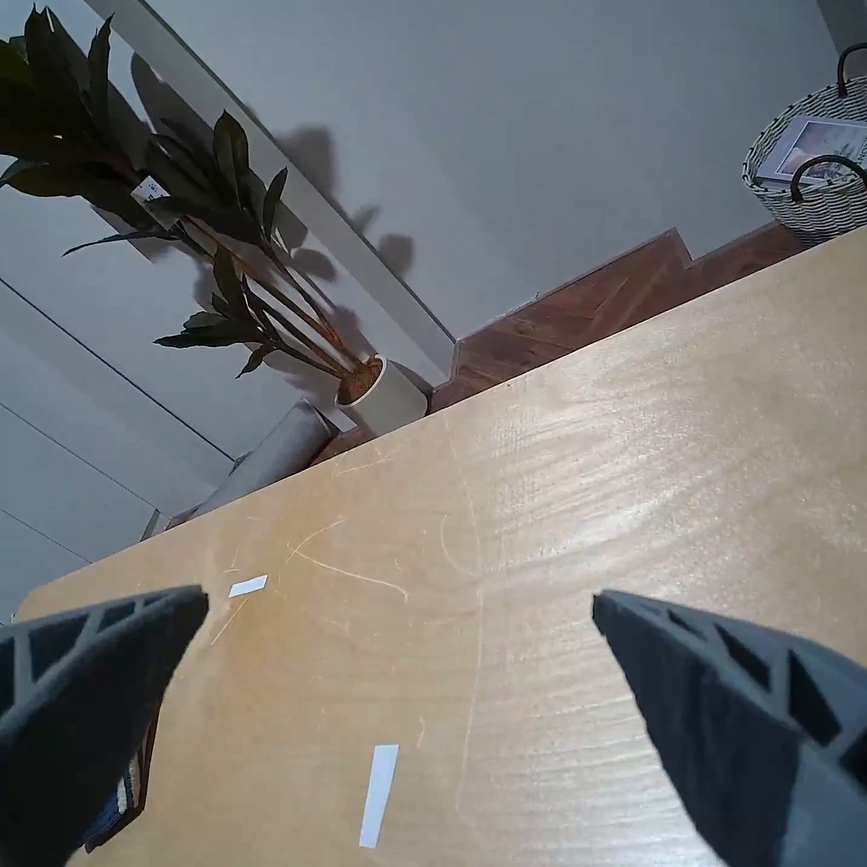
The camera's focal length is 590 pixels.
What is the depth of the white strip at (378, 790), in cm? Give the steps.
Actual size ~ 4.4 cm
Edge pixels: (368, 848), (387, 744)
Size in pixels = sqrt((387 - 368)**2 + (848 - 744)**2) = 106 px
Distance = focal length * actual size / size in pixels = 590 * 4.4 / 106 = 24.5 cm
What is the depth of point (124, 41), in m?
1.321
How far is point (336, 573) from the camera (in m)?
0.374
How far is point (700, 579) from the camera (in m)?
0.217
